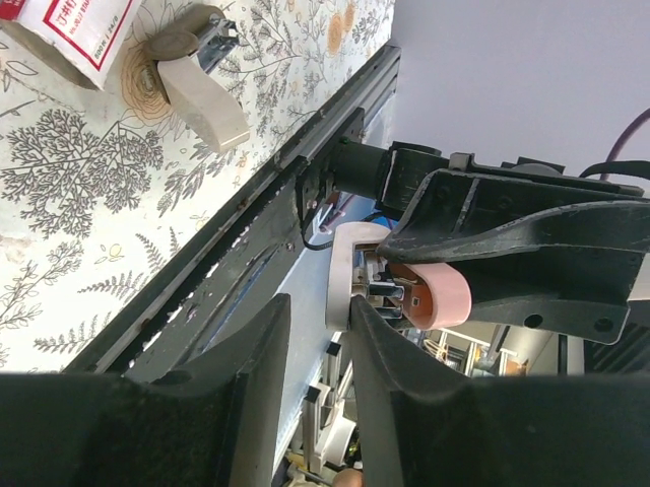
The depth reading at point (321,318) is 0.706 m.
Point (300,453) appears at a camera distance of 0.996 m.
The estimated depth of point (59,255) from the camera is 0.181 m.
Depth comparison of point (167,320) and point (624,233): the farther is point (167,320).
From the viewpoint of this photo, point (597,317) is 0.183 m away.
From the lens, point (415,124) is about 0.753 m away.
